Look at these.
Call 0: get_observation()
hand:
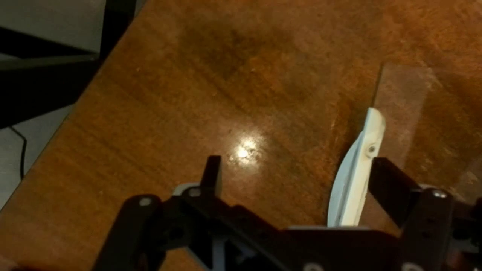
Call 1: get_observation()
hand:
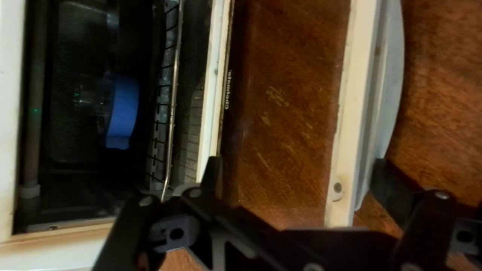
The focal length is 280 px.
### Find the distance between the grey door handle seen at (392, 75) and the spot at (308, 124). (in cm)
8.0cm

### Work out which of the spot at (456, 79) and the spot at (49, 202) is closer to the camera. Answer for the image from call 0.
the spot at (456, 79)

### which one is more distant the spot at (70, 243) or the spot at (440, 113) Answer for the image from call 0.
the spot at (70, 243)

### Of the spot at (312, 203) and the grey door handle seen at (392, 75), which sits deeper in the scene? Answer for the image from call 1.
the spot at (312, 203)

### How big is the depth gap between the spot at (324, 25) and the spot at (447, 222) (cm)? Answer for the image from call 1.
13.1cm

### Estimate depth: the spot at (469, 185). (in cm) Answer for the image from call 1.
14.4cm

